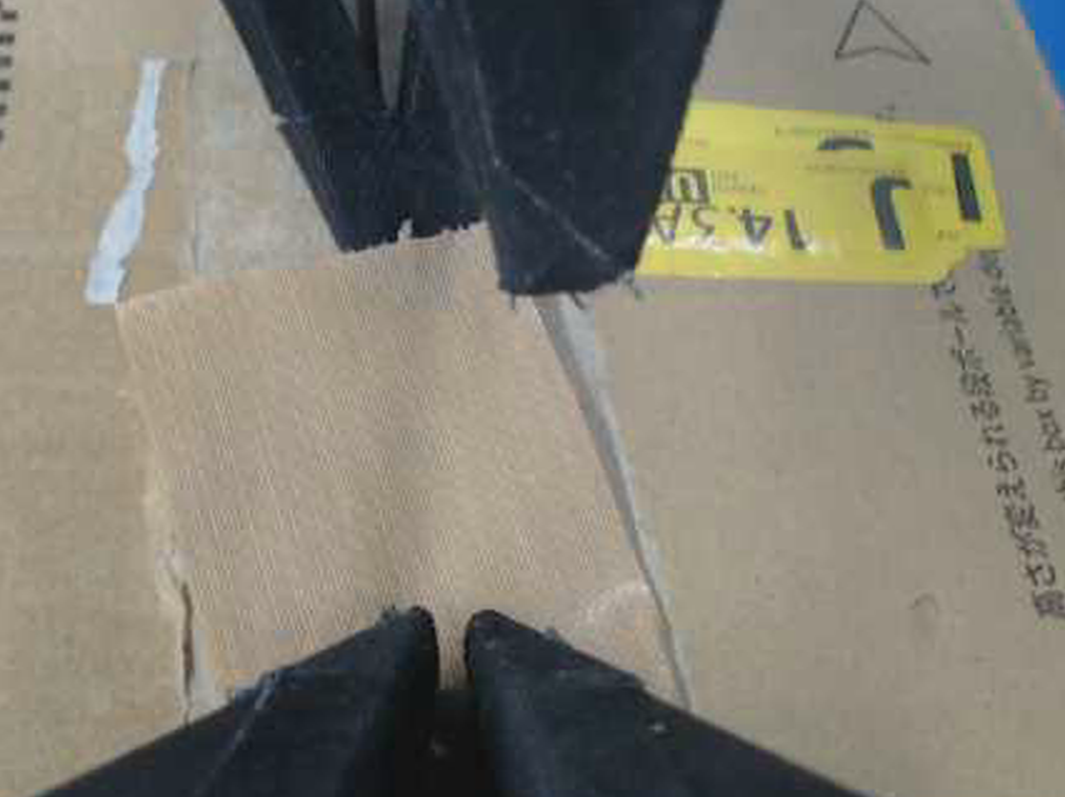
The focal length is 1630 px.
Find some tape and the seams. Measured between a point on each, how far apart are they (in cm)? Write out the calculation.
Tape: at (348, 463), depth: about 18.7 cm
Seams: at (611, 500), depth: about 18.5 cm
Offset across the image: about 3.0 cm
Depth offset = 18.7 - 18.5 = 0.2 cm
Straight-line distance = sqrt(offset across the image^2 + depth offset^2) = sqrt(3.0^2 + 0.2^2) = 3.0 cm
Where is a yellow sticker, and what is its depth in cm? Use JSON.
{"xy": [816, 211], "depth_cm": 21.8}
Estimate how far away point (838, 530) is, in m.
0.189
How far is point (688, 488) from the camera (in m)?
0.190
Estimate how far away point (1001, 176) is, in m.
0.226
